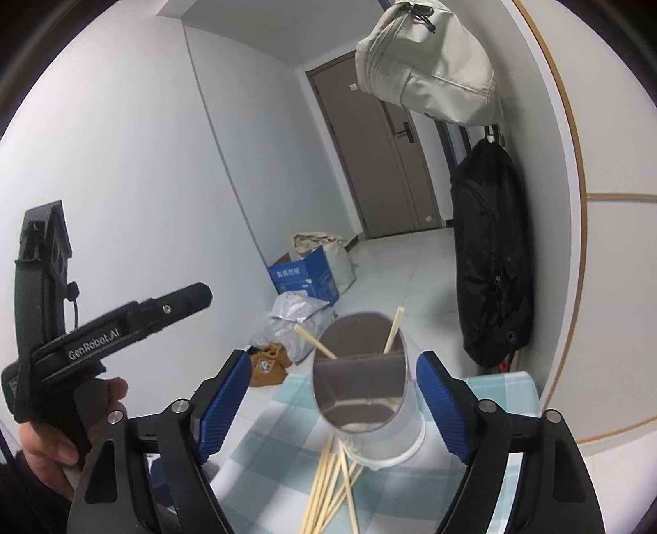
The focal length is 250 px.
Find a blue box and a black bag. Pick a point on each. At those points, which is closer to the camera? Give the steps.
Blue box: pixel (311, 275), depth ≈ 142.4 cm
Black bag: pixel (491, 219), depth ≈ 32.9 cm
Depths: 32.9 < 142.4
Answer: black bag
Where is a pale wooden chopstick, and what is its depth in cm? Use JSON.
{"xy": [322, 347], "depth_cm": 28.5}
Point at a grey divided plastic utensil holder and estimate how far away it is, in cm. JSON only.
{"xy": [366, 395], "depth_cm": 27.5}
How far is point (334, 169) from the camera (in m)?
2.403
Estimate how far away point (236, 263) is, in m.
1.303
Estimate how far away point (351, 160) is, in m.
2.340
